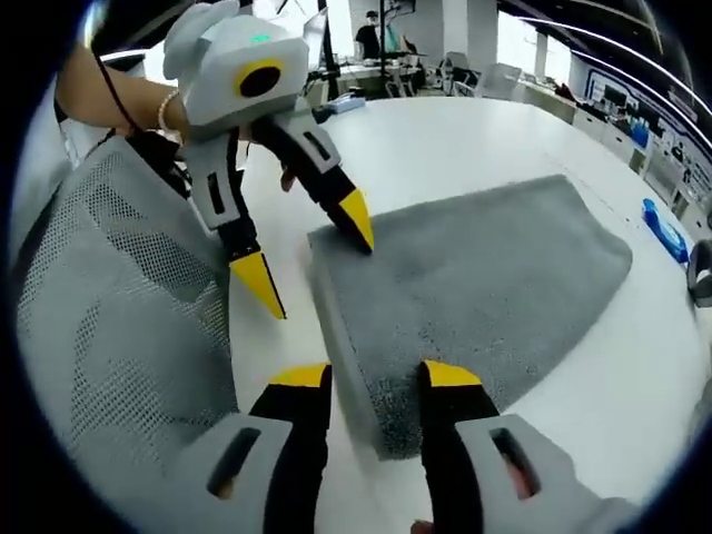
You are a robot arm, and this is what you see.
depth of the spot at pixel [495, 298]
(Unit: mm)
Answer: 157
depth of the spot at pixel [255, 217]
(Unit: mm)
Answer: 256
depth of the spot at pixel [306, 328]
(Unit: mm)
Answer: 163
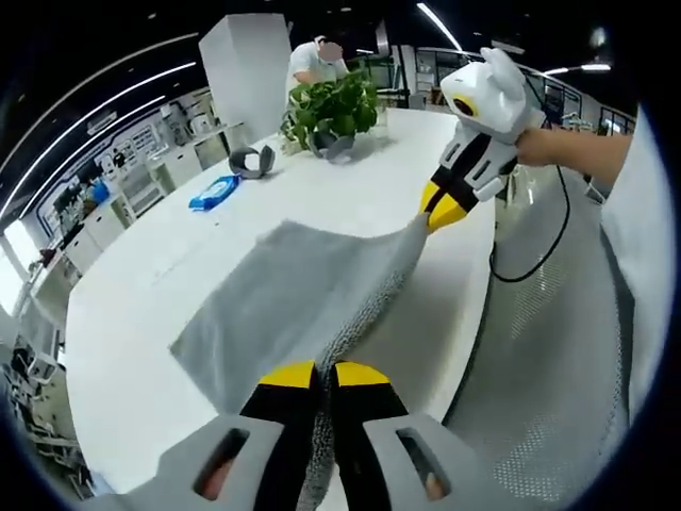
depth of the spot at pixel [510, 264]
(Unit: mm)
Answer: 272
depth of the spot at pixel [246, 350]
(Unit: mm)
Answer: 268
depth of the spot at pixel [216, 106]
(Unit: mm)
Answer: 2782
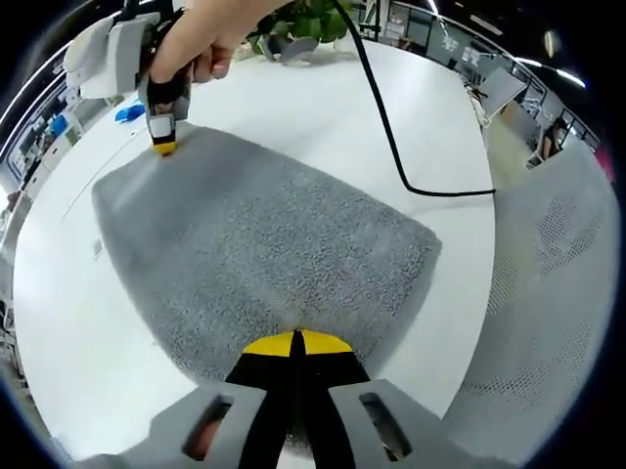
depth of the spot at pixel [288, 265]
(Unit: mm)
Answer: 127
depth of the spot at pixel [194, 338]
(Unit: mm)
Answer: 104
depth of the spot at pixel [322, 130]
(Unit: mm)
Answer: 224
